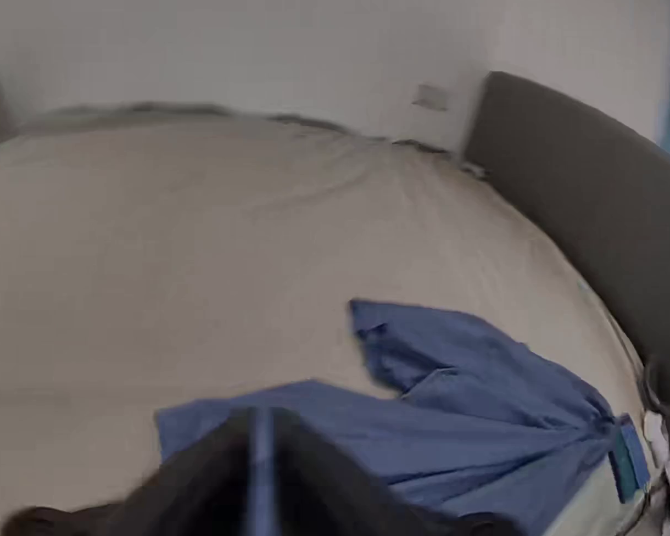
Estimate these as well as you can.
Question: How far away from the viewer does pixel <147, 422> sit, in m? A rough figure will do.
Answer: 0.22

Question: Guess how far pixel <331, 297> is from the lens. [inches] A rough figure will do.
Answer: 17

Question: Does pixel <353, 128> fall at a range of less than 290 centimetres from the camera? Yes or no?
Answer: yes

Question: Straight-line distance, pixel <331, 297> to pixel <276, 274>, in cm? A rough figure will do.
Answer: 8

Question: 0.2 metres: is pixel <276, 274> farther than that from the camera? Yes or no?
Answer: yes

